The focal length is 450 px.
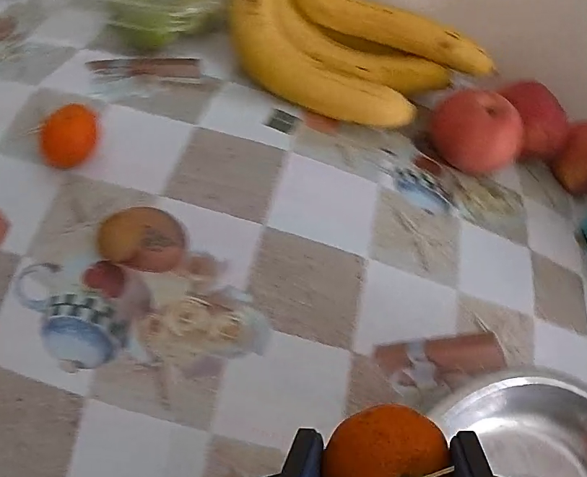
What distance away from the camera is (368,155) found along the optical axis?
1.046ft

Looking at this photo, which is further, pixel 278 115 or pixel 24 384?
pixel 278 115

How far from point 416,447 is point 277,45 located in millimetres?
292

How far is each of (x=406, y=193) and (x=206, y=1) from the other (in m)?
0.207

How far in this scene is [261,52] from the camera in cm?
30.9

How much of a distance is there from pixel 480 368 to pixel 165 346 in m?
0.189

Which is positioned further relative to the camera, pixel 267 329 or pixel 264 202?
pixel 264 202

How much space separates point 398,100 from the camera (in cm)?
31.9

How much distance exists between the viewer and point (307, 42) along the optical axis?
0.329m

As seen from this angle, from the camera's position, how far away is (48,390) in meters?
0.191

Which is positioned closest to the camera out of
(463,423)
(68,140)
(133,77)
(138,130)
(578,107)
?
(463,423)

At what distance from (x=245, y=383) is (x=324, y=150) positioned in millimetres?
170

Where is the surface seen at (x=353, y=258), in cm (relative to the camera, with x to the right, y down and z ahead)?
(3.6, 1.2, 26.9)

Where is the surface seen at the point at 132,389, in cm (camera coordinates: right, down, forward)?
(-8.3, 7.0, 20.2)

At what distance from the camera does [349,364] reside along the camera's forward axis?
234mm

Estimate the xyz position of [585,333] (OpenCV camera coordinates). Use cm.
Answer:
(22.9, 6.8, 28.9)

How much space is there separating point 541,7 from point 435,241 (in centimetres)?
26.5

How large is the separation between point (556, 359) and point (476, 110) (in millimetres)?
196

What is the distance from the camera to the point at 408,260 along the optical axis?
0.279 m

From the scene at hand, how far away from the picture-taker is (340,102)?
312 millimetres

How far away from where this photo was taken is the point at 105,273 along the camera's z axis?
0.230 metres

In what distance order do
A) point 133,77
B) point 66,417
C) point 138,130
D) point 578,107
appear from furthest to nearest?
point 578,107
point 133,77
point 138,130
point 66,417
